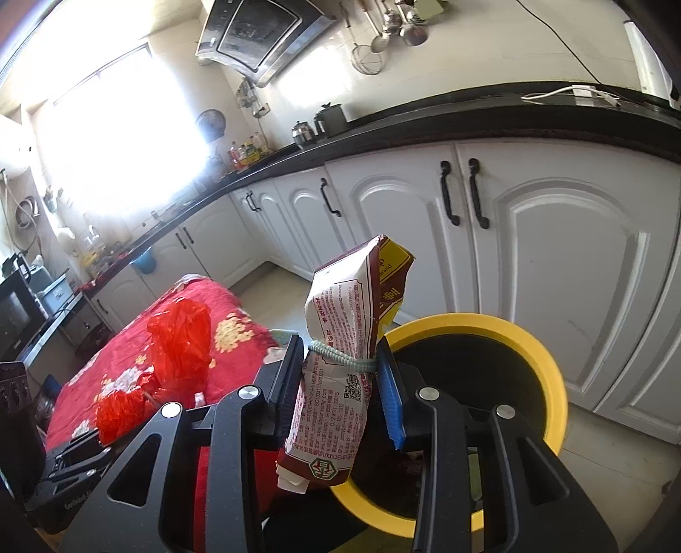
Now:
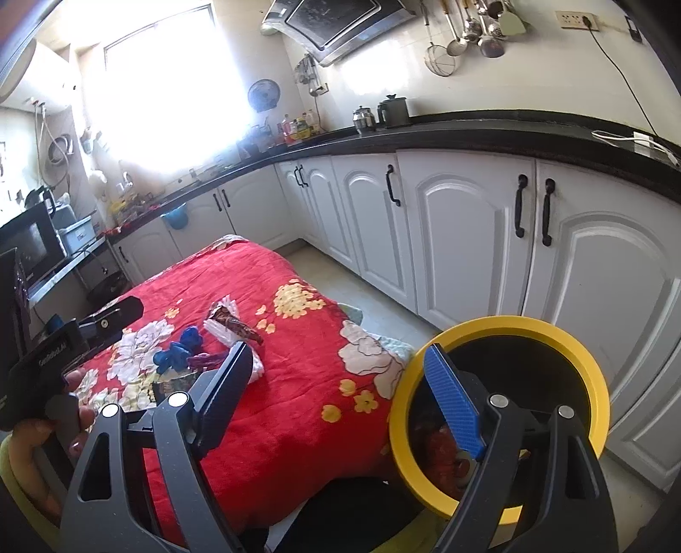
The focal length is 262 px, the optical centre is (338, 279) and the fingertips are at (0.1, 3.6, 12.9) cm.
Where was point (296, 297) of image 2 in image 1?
[230, 331]
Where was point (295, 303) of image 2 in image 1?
[229, 337]
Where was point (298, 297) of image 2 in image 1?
[231, 331]
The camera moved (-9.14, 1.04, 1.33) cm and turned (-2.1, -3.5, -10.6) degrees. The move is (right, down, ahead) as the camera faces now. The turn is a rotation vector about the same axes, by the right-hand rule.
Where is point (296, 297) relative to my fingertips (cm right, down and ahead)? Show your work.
Match in image 1: (230, 331)
Lens distortion: too large to triangulate
Depth by eye: about 36.4 cm
Right of the camera = (x - centre x) * depth / focal length = (296 - 338) * 36.4 / 262 = -5.8 cm
Down from the camera = (y - centre y) * depth / focal length = (297 - 279) * 36.4 / 262 = 2.5 cm
Offset = (right, down, depth) - fingertips = (-5.8, 2.5, 36.4) - (0.1, 3.6, 12.9) = (-5.9, -1.1, 23.5) cm
Between the fingers? no
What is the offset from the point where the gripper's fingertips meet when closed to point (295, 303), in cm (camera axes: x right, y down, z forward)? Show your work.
Match in image 1: (229, 337)
Lens distortion: too large to triangulate
Depth by eye: about 35.3 cm
Right of the camera = (x - centre x) * depth / focal length = (295 - 338) * 35.3 / 262 = -5.8 cm
Down from the camera = (y - centre y) * depth / focal length = (303 - 279) * 35.3 / 262 = 3.2 cm
Offset = (right, down, depth) - fingertips = (-5.8, 3.2, 35.3) - (0.1, 3.6, 12.9) = (-5.9, -0.4, 22.4) cm
Between the fingers? no
